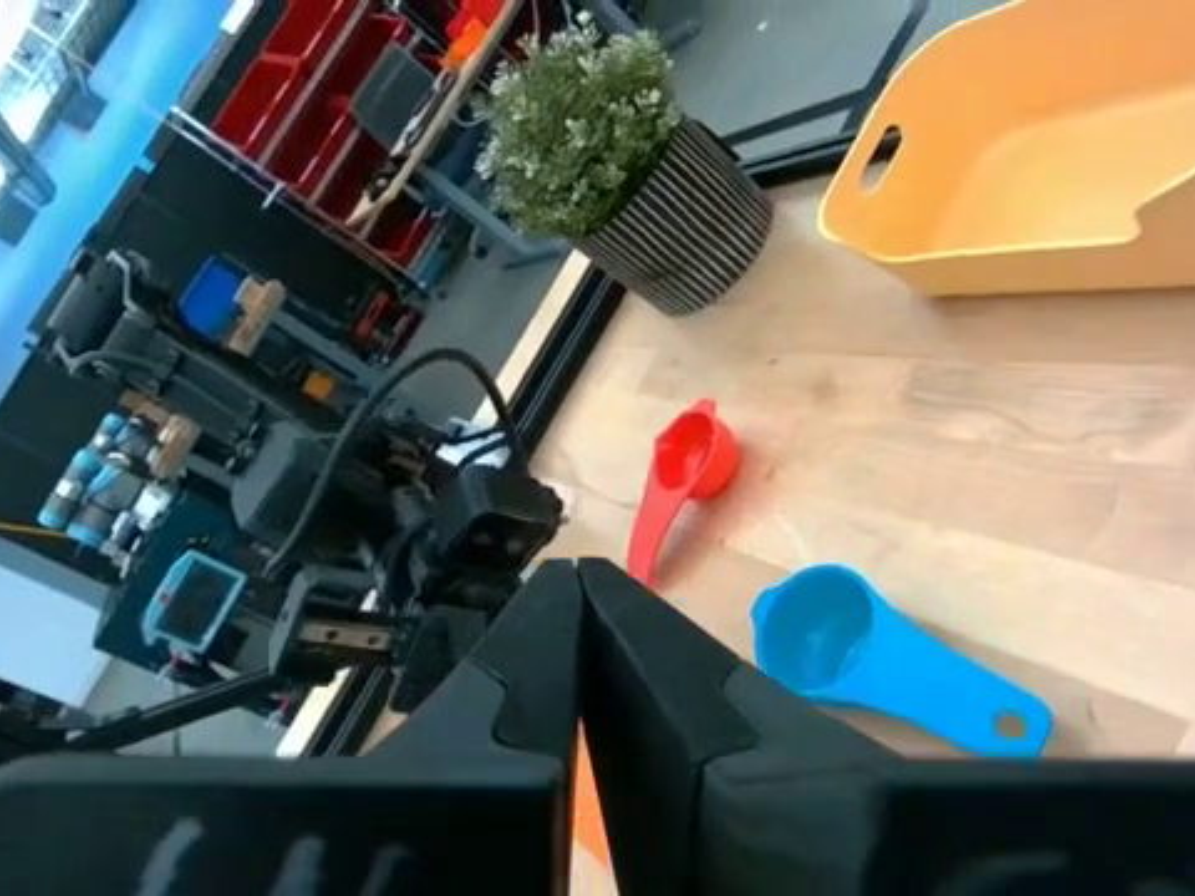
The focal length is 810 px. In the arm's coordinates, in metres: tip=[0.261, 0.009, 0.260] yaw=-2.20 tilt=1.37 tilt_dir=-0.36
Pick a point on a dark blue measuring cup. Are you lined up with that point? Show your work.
Dark blue measuring cup: pixel (812, 613)
Going straight down, the gripper lands: right of the picture
Offset right in the picture ≈ -0.093 m
Offset up in the picture ≈ 0.184 m
Picture right, in the arm's axes = (cos(yaw), sin(yaw)) = (cos(-2.20), sin(-2.20)) = (-0.589, -0.808)
Picture up, in the arm's axes = (-sin(yaw), cos(yaw)) = (0.808, -0.589)
Move = offset right × picture right + offset up × picture up = -0.093 × (-0.589, -0.808) + 0.184 × (0.808, -0.589) = (0.203, -0.033) m
Goal = tip + move = (0.261, 0.009) + (0.203, -0.033) = (0.464, -0.024) m
Distance to move = √(0.203² + (-0.033)²) = 0.206 m
Lined up (within 0.02 m)? 0.206 ≥ 0.02, so no
